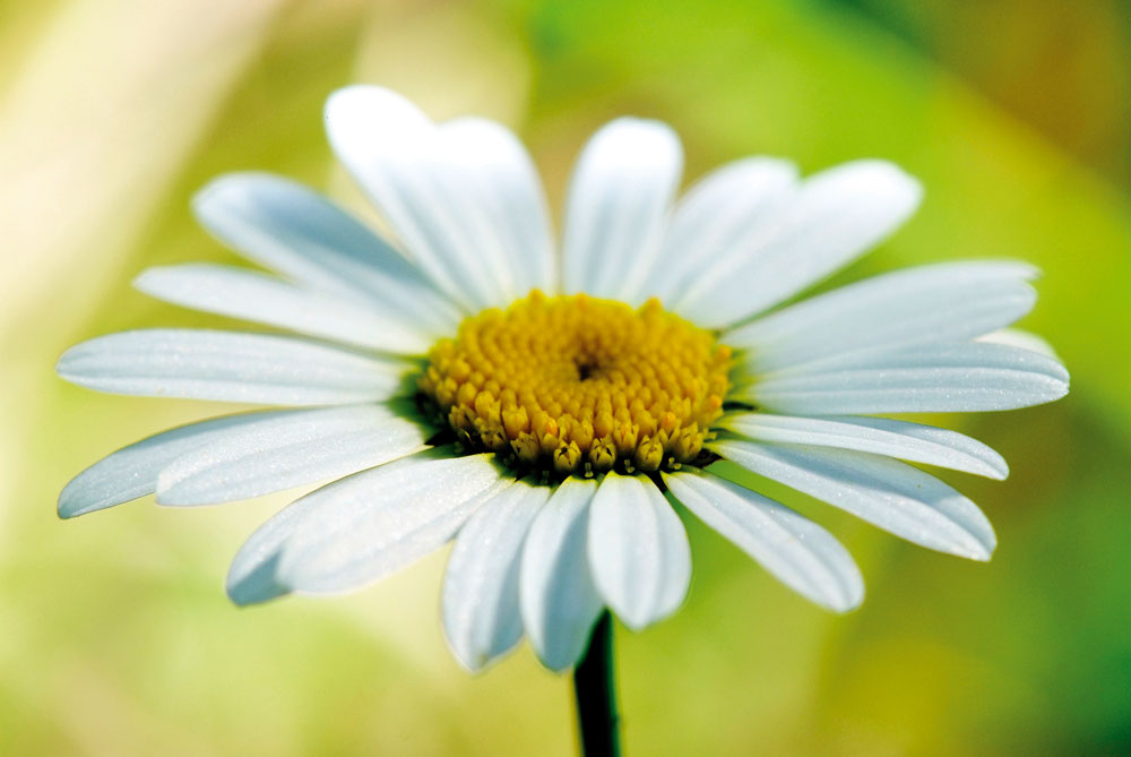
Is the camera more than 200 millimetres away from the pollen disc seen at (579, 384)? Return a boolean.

false

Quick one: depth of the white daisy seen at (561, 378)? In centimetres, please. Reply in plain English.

In this image, the depth of the white daisy seen at (561, 378) is roughly 8.0 centimetres.

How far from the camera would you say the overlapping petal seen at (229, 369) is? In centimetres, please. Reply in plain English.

The overlapping petal seen at (229, 369) sits 7.7 centimetres from the camera.

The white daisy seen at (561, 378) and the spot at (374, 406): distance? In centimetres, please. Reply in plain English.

Measured point to point, the white daisy seen at (561, 378) and the spot at (374, 406) are 0.9 centimetres apart.

